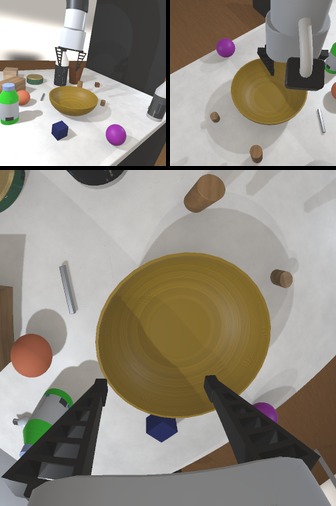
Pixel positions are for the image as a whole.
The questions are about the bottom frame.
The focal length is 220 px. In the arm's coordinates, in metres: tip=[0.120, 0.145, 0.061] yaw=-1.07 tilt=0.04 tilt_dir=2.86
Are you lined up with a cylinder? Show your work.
Cylinder: at (204, 193)
Going straight down, the gripper lands at: (149, 312)
Gap right in the picture ~ 0.048 m
Gap up in the picture ~ 0.127 m
Picture right, in the arm's axes = (cos(yaw), sin(yaw)) = (cos(-1.07), sin(-1.07)) = (0.480, -0.877)
Picture up, in the arm's axes = (-sin(yaw), cos(yaw)) = (0.877, 0.480)
Move = gap right * picture right + gap up * picture up = 0.048 * (0.480, -0.877) + 0.127 * (0.877, 0.480) = (0.134, 0.019) m
Target = tip + move = (0.120, 0.145) + (0.134, 0.019) = (0.254, 0.164) m
Length of the move = sqrt(0.134**2 + 0.019**2) = 0.135 m
Lined up (within 0.02 m)? 0.135 >= 0.02, so no
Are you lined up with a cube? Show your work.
Cube: at (160, 427)
Going straight down, the gripper lands at: (149, 312)
Gap right in the picture ~ 0.016 m
Gap up in the picture ~ -0.160 m
Picture right, in the arm's axes = (cos(yaw), sin(yaw)) = (cos(-1.07), sin(-1.07)) = (0.480, -0.877)
Picture up, in the arm's axes = (-sin(yaw), cos(yaw)) = (0.877, 0.480)
Move = gap right * picture right + gap up * picture up = 0.016 * (0.480, -0.877) + (-0.160) * (0.877, 0.480) = (-0.133, -0.091) m
Target = tip + move = (0.120, 0.145) + (-0.133, -0.091) = (-0.013, 0.054) m
Length of the move = sqrt((-0.133)**2 + (-0.091)**2) = 0.161 m
Lined up (within 0.02 m)? 0.161 >= 0.02, so no
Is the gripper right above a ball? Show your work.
Ball: at (31, 355)
Going straight down, the gripper lands at: (149, 312)
Gap right in the picture ~ -0.139 m
Gap up in the picture ~ -0.035 m
Picture right, in the arm's axes = (cos(yaw), sin(yaw)) = (cos(-1.07), sin(-1.07)) = (0.480, -0.877)
Picture up, in the arm's axes = (-sin(yaw), cos(yaw)) = (0.877, 0.480)
Move = gap right * picture right + gap up * picture up = -0.139 * (0.480, -0.877) + (-0.035) * (0.877, 0.480) = (-0.097, 0.105) m
Target = tip + move = (0.120, 0.145) + (-0.097, 0.105) = (0.023, 0.250) m
Length of the move = sqrt((-0.097)**2 + 0.105**2) = 0.143 m
Lined up (within 0.02 m)? 0.143 >= 0.02, so no
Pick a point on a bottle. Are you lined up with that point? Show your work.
Bottle: at (45, 416)
Going straight down, the gripper lands at: (149, 312)
Gap right in the picture ~ -0.136 m
Gap up in the picture ~ -0.118 m
Picture right, in the arm's axes = (cos(yaw), sin(yaw)) = (cos(-1.07), sin(-1.07)) = (0.480, -0.877)
Picture up, in the arm's axes = (-sin(yaw), cos(yaw)) = (0.877, 0.480)
Move = gap right * picture right + gap up * picture up = -0.136 * (0.480, -0.877) + (-0.118) * (0.877, 0.480) = (-0.169, 0.063) m
Target = tip + move = (0.120, 0.145) + (-0.169, 0.063) = (-0.049, 0.208) m
Length of the move = sqrt((-0.169)**2 + 0.063**2) = 0.180 m
Lined up (within 0.02 m)? 0.180 >= 0.02, so no
